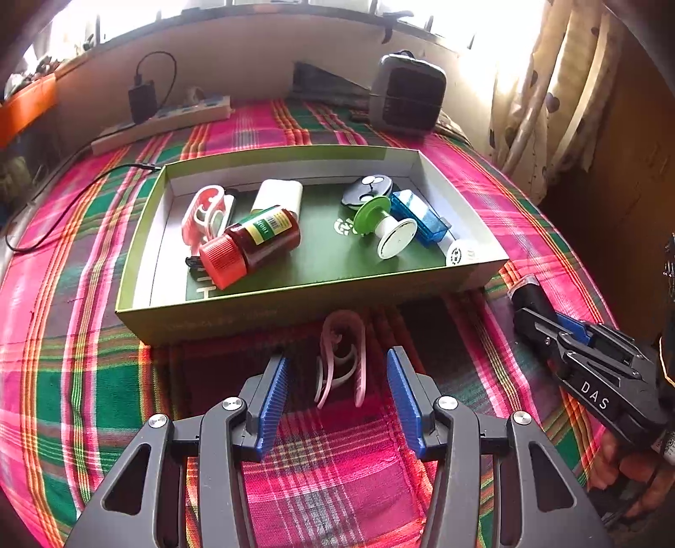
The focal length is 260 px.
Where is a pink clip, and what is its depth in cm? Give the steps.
Pixel: (343, 322)
Endpoints: (317, 358), (365, 361)
Apparent size = √((365 − 317)² + (361 − 358)²) = 48 px
Actual size ≈ 2.4 cm
Distance from the camera = focal length × actual size / apparent size = 260 × 2.4 / 48 = 13.0 cm
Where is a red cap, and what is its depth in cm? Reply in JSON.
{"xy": [223, 263], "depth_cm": 12.6}
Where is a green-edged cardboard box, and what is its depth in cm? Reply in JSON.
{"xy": [366, 280], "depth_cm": 12.3}
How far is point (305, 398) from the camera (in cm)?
12.0
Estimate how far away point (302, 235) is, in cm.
18.1
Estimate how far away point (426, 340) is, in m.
0.150
